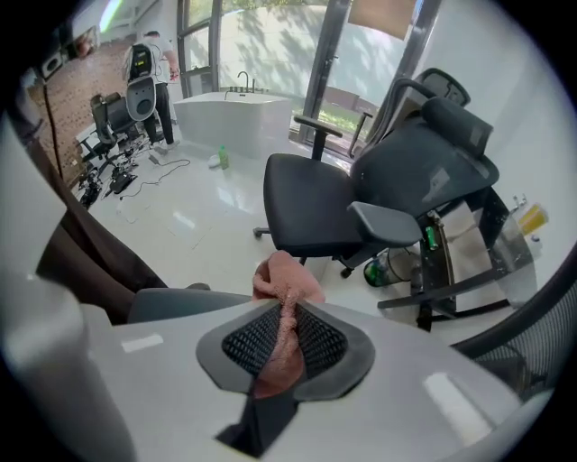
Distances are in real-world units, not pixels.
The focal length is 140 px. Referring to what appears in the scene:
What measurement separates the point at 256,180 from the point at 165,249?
899 mm

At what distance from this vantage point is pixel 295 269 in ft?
0.398

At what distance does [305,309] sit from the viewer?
0.095m

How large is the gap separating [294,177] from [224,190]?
0.773 meters

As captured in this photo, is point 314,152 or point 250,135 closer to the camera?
point 314,152

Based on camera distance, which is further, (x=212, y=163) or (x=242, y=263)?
(x=212, y=163)

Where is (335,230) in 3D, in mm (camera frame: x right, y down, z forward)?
(146, -5, 417)

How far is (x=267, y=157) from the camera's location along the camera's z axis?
4.512 feet

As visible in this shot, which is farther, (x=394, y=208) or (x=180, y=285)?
(x=180, y=285)

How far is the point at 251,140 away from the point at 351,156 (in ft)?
3.162

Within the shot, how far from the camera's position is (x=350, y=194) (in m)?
0.580

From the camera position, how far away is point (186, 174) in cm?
108.2

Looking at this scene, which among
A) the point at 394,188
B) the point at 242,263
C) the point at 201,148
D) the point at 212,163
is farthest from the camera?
the point at 201,148

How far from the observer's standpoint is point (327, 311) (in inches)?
3.26

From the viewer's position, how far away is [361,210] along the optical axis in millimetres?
207

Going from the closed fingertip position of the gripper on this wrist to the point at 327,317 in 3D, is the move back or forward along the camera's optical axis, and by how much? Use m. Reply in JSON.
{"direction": "back", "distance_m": 0.031}

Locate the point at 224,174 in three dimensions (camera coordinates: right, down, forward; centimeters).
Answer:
(-60.5, -53.9, 114.6)

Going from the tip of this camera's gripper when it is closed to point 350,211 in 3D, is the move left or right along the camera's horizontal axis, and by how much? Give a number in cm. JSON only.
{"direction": "right", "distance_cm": 11.0}

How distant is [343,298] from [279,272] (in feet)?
2.749

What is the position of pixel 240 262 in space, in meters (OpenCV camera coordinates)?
(-0.300, 0.181, 0.788)

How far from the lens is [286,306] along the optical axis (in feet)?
0.346

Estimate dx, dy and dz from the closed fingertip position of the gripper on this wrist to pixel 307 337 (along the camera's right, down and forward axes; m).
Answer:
(0.021, 0.028, -0.018)

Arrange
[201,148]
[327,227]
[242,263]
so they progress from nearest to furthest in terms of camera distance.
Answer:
[327,227], [242,263], [201,148]

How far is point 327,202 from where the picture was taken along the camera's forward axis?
1.608 ft

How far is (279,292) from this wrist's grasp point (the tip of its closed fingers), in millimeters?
4

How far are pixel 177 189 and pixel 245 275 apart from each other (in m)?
1.008

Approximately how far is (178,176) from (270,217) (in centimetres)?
130.9
